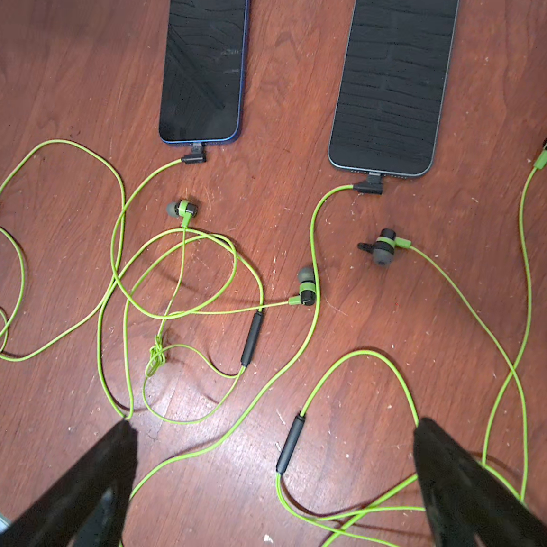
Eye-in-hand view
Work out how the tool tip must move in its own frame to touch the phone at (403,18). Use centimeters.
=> 8.9 centimetres to the right, 12.8 centimetres up, 21.2 centimetres forward.
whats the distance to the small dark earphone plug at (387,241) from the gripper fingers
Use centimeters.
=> 14.5 centimetres.
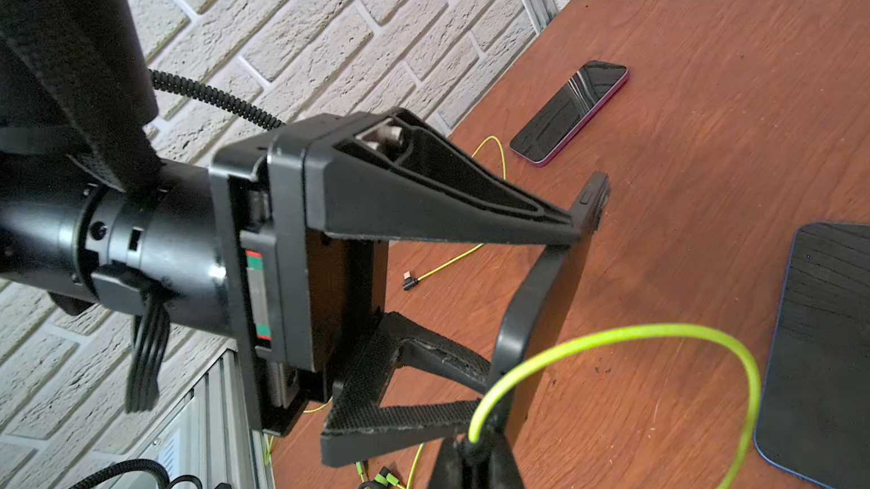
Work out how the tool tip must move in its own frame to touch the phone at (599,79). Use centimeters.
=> 13.6 centimetres to the right, 5.1 centimetres up, 40.6 centimetres forward.
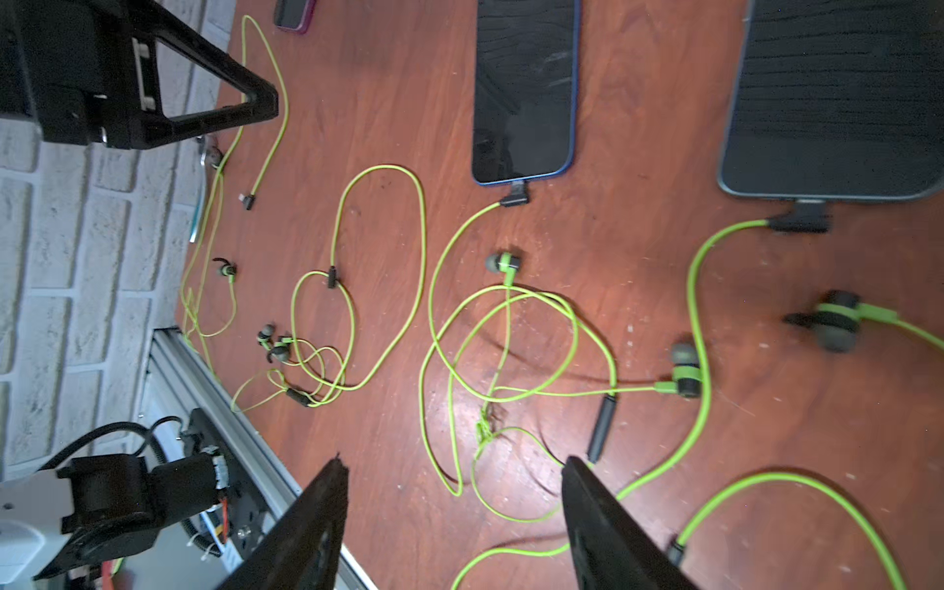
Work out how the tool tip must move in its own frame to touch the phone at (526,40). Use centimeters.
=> 4.4 centimetres to the right, 12.7 centimetres up, 19.8 centimetres forward.
